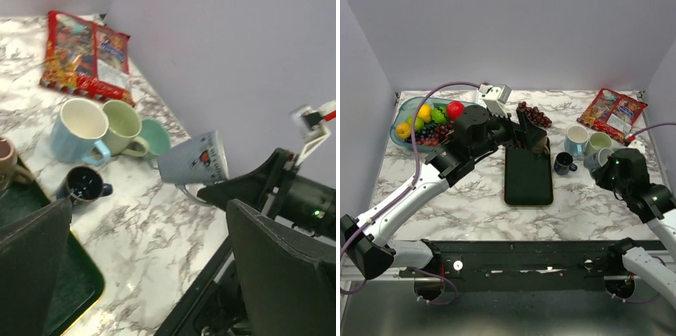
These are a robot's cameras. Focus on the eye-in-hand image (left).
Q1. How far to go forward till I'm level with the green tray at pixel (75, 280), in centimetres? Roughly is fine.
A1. 7

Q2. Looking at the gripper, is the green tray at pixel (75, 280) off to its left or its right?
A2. left

